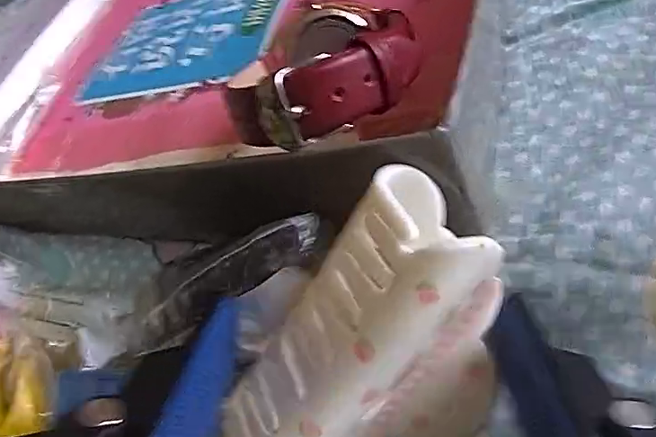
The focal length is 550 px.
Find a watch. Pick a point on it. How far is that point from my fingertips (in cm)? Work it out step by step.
Where the fingertips would meet: pixel (371, 320), depth ≈ 12.9 cm
Watch: pixel (353, 57), depth ≈ 11.3 cm
Forward = object depth - fingertip depth = 11.3 - 12.9 = -1.6 cm
Right of the fingertips ≈ -0.4 cm
Down from the fingertips ≈ -5.9 cm
Distance = sqrt(forward^2 + right^2 + down^2) = sqrt((-1.6)^2 + (-0.4)^2 + (-5.9)^2) = 6.1 cm
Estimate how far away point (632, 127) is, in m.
0.13
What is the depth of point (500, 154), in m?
0.14
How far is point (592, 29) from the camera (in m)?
0.16
